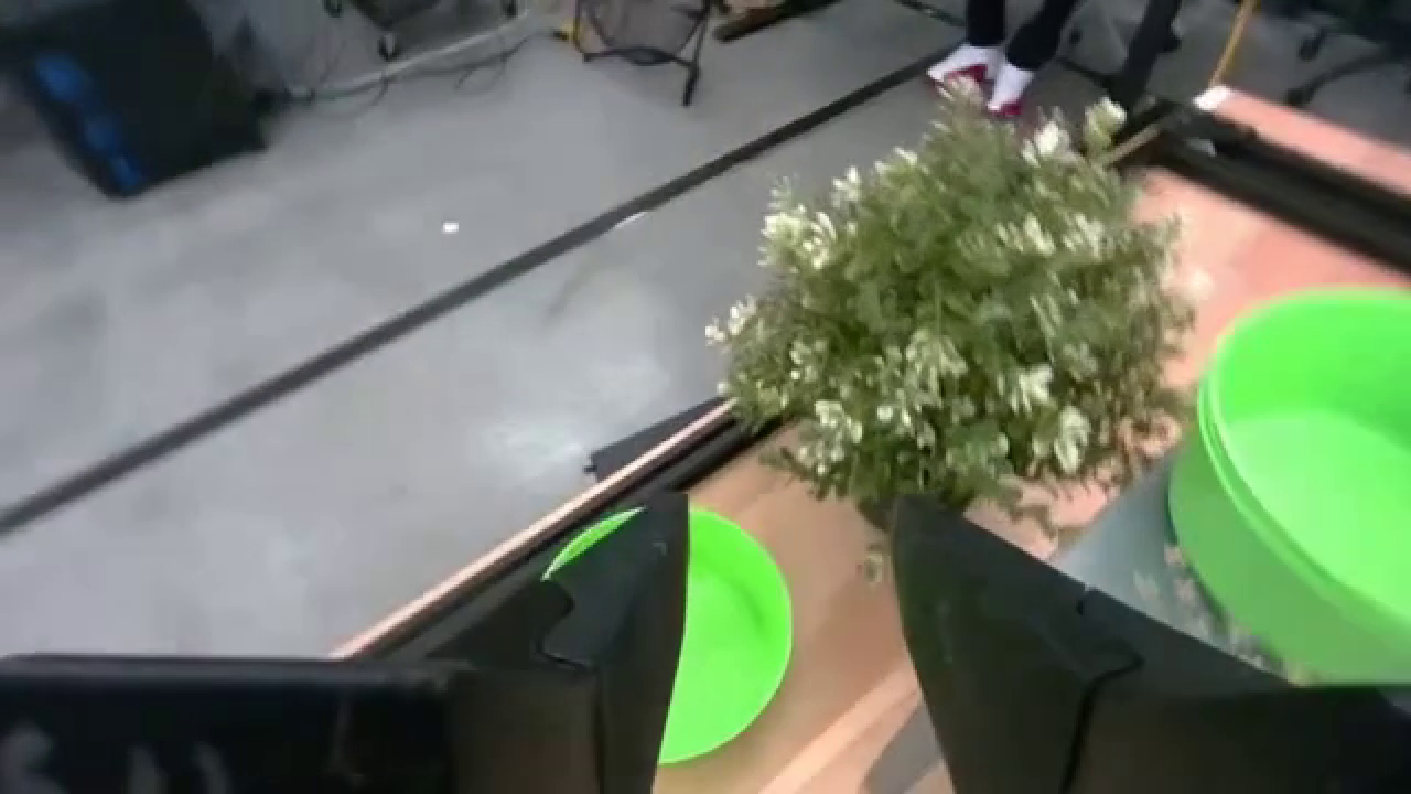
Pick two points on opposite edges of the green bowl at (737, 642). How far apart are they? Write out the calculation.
Real size ≈ 9.7 cm
Edges: (719, 747), (747, 532)
Size in the image = √((747 - 719)² + (747 - 532)²) = 217 px
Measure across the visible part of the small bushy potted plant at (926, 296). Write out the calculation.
Real size ≈ 15.1 cm
Edges: (774, 280), (1188, 326)
Size in the image = √((1188 - 774)² + (326 - 280)²) = 417 px
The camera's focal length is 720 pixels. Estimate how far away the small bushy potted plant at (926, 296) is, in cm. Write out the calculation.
Distance from the camera = focal length × real size / size in the image = 720 × 15.1 / 417 = 26.1 cm
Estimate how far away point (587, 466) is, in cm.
141.5
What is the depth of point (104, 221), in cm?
197.1
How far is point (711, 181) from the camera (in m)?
2.08
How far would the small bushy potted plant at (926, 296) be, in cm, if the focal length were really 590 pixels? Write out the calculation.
Distance from the camera = focal length × real size / size in the image = 590 × 15.1 / 417 = 21.4 cm
